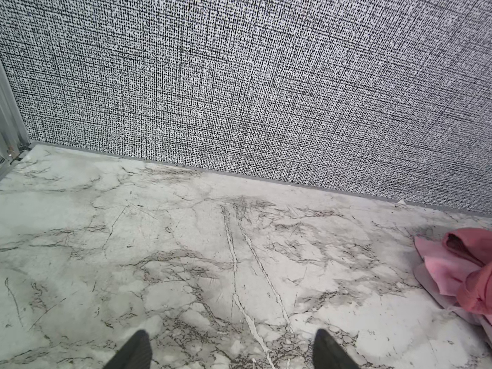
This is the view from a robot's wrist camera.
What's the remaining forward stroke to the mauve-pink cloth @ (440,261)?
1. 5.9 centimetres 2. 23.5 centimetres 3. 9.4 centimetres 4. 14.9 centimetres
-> 2
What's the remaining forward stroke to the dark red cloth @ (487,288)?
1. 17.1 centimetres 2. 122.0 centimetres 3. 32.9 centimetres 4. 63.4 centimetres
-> 1
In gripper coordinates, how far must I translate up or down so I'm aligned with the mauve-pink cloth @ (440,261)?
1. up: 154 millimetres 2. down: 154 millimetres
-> 2
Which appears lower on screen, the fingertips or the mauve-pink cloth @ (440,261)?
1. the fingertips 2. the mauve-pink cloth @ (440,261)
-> 1
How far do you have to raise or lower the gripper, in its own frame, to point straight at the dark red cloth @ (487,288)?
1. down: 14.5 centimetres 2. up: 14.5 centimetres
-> 1
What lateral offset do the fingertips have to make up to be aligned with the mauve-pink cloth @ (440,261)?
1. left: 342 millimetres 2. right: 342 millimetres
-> 2
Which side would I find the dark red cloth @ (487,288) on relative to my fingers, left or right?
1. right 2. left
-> 1
